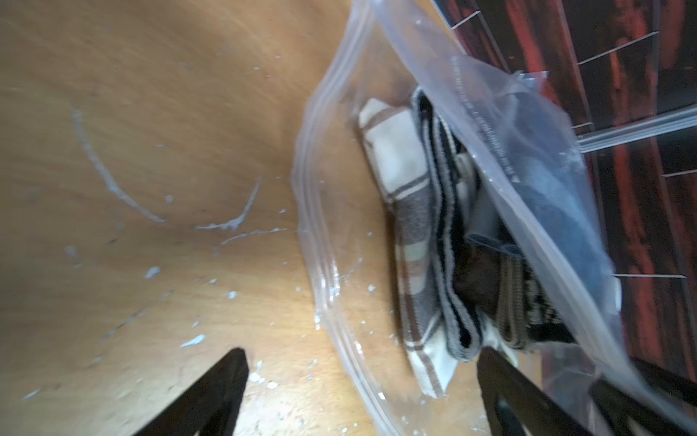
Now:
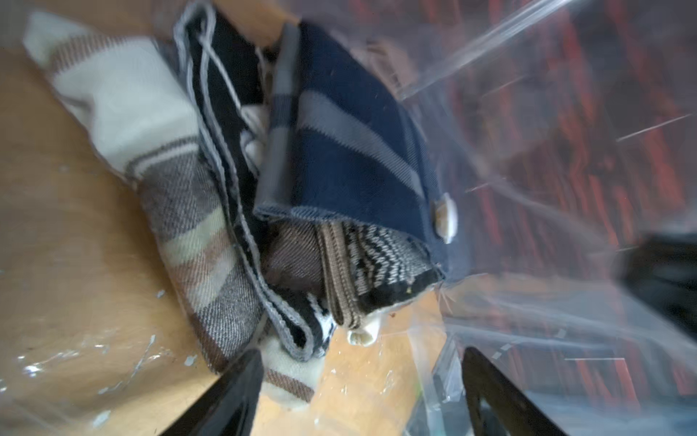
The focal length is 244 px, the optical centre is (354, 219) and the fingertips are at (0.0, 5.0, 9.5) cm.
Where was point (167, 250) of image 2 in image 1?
[407, 250]
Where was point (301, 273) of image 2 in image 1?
[482, 290]
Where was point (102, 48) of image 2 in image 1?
[392, 115]
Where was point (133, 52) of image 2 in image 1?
[403, 117]
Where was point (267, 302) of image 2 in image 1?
[447, 302]
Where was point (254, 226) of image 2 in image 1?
[455, 244]
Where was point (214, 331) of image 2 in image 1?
[417, 311]
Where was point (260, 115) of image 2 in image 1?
[468, 161]
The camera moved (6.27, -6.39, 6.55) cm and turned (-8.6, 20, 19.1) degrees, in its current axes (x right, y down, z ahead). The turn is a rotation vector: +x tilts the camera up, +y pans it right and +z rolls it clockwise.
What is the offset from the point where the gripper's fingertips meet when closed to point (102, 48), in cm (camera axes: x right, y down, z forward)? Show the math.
Match in image 1: (392, 115)
Lens distortion: small
Without the rotation = (392, 115) rotated by (8.6, -20, -19.1) degrees = (259, 72)
Parallax in x = 259 - 102 = 157 px
Pixels from centre = 259 - 354 = -95 px
Depth = (focal length * move right - pixels from centre * move ahead) / parallax = (244 * 6.27 - (-95) * 6.55) / 157 = (1529.88 - (-622.25)) / 157 = 2152.13 / 157 = 13.7 cm
Right of the camera ≈ -14.2 cm
Down from the camera ≈ -9.0 cm
From the fingertips = (right, down, depth) - fingertips = (-14.2, -9.0, 13.7) - (0.0, 5.0, 9.5) = (-14.2, -14.0, 4.2) cm
Is that point where the fingertips would close? no
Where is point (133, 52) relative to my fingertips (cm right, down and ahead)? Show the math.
Match in image 1: (403, 117)
Lens distortion: small
Without the rotation = (403, 117) rotated by (8.6, -20, -19.1) degrees = (272, 72)
Parallax in x = 272 - 133 = 139 px
Pixels from centre = 272 - 354 = -82 px
Depth = (focal length * move right - pixels from centre * move ahead) / parallax = (244 * 6.27 - (-82) * 6.55) / 139 = (1529.88 - (-537.1)) / 139 = 2066.98 / 139 = 14.9 cm
Right of the camera ≈ -13.6 cm
Down from the camera ≈ -9.6 cm
From the fingertips = (right, down, depth) - fingertips = (-13.6, -9.6, 14.9) - (0.0, 5.0, 9.5) = (-13.6, -14.6, 5.4) cm
Is that point where the fingertips would close? no
